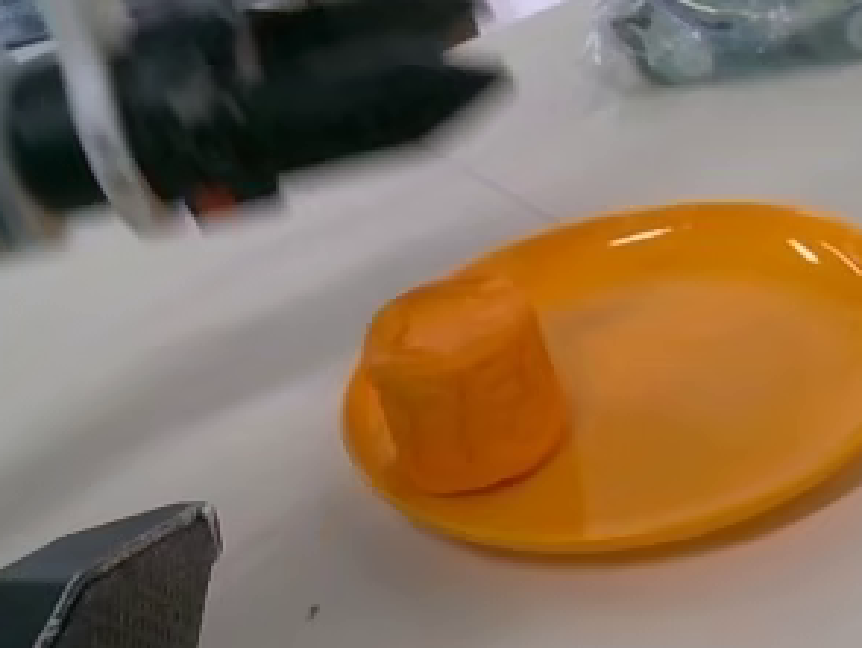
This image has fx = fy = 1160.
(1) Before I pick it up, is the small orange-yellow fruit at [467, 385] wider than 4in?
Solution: No.
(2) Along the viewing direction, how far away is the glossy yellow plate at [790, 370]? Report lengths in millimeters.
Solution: The camera is 379mm from the glossy yellow plate at [790, 370].
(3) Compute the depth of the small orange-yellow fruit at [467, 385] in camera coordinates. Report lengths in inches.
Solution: 13.6in.
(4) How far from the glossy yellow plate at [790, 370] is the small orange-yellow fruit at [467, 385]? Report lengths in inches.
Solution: Roughly 4.4in in a straight line.
